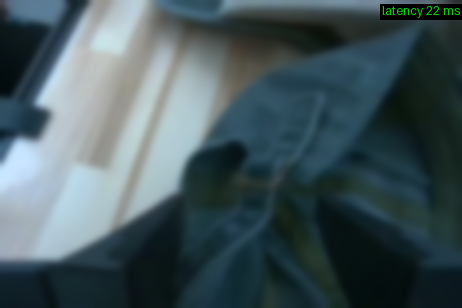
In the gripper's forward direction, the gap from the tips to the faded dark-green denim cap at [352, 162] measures 3.3 inches.
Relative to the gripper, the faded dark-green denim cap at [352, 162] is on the right.
